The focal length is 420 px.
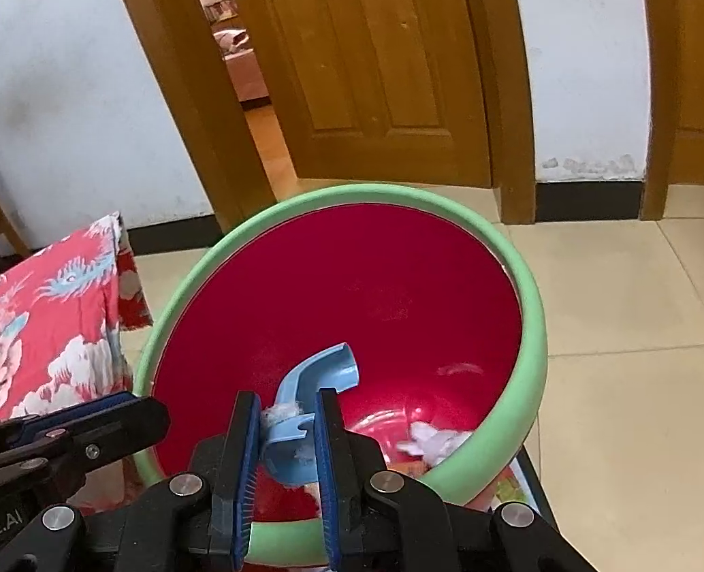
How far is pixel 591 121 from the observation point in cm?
91.5

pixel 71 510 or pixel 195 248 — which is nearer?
pixel 71 510

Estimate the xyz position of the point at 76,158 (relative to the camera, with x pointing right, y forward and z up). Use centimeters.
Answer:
(-97.7, 123.8, 47.6)

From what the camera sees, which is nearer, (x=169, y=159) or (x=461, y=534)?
(x=461, y=534)

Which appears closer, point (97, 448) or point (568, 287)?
point (97, 448)

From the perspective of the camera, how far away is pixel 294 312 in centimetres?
35.0

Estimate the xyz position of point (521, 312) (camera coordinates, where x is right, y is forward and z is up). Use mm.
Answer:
(81, 188, -12)

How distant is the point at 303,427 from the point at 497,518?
60 millimetres

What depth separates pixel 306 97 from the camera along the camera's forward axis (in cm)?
140.0

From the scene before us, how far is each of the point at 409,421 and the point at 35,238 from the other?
1.925 metres

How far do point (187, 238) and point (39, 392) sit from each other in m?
1.301

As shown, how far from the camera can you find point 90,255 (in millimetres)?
327

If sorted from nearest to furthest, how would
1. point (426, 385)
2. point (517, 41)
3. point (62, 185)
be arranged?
point (426, 385) → point (517, 41) → point (62, 185)

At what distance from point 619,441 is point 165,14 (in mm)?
1449

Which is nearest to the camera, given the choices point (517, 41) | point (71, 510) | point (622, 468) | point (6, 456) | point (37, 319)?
point (71, 510)

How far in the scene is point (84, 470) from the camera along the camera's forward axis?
0.329 ft

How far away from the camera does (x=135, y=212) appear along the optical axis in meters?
1.374

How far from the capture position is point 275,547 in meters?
0.132

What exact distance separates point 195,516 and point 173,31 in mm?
1247

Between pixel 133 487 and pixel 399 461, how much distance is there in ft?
0.893

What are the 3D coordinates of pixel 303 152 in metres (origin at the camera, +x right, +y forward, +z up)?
(-0.179, 1.570, 0.518)

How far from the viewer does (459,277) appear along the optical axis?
28.5cm

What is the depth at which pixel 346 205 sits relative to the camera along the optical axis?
0.303 meters
